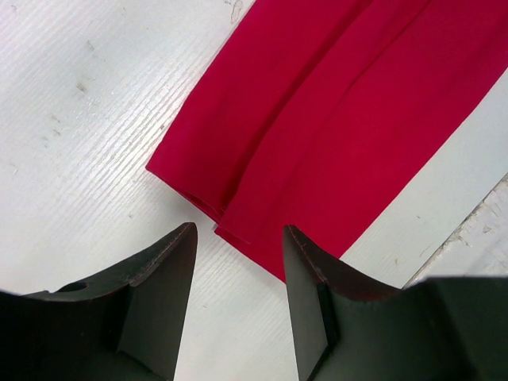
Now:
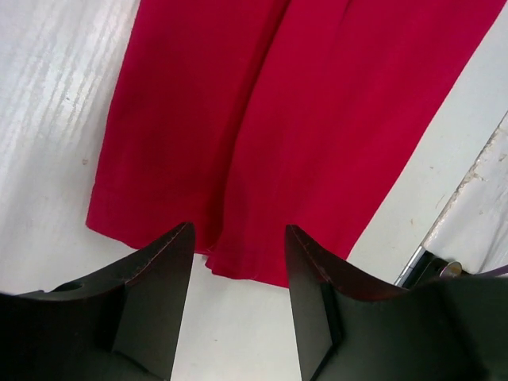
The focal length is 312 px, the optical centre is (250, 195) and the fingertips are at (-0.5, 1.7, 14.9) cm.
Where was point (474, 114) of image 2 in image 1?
[459, 183]
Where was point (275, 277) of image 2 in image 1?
[271, 264]
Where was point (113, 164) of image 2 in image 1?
[178, 131]
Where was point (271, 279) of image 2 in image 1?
[265, 262]
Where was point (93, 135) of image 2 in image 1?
[173, 111]
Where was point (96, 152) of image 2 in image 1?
[170, 122]
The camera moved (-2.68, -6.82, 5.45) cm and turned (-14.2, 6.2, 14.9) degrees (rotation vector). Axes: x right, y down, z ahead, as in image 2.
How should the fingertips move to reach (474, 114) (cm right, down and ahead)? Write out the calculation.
In image 1: (459, 183)
Lens distortion: small
Without the rotation = (459, 183) rotated by (14.2, -6.2, -14.9) degrees = (404, 57)
Disparity in x = 404 - 474 = -70 px
Pixels from centre = 404 - 250 = 154 px
Depth = (focal length * move right - pixels from centre * move ahead) / disparity = (312 * (-2.68) - 154 * 5.45) / (-70) = (-836.16 - 839.3) / (-70) = -1675.46 / (-70) = 23.9 cm
Right of the camera: about 17.4 cm
Down from the camera: about -6.3 cm
From the fingertips = (right, down, depth) - fingertips = (17.4, -6.3, 23.9) - (-0.5, 1.7, 14.9) = (17.9, -8.0, 9.0) cm
Between the fingers? no
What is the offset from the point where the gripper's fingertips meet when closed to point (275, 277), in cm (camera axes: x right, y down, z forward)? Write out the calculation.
In image 1: (271, 264)
Lens distortion: small
Without the rotation = (271, 264) rotated by (14.2, -6.2, -14.9) degrees = (244, 183)
Disparity in y = 183 - 277 = -94 px
Pixels from centre = 183 - 195 = -12 px
Depth = (focal length * move down - pixels from centre * move ahead) / disparity = (312 * (-6.82) - (-12) * 5.45) / (-94) = (-2127.84 - (-65.4)) / (-94) = -2062.44 / (-94) = 21.9 cm
Right of the camera = (x - centre x) * depth / focal length = (275 - 250) * 21.9 / 312 = 1.8 cm
Down from the camera = (y - centre y) * depth / focal length = (277 - 195) * 21.9 / 312 = 5.8 cm
From the fingertips = (right, down, depth) - fingertips = (1.8, 5.8, 21.9) - (-0.5, 1.7, 14.9) = (2.3, 4.1, 7.0) cm
Between the fingers? no
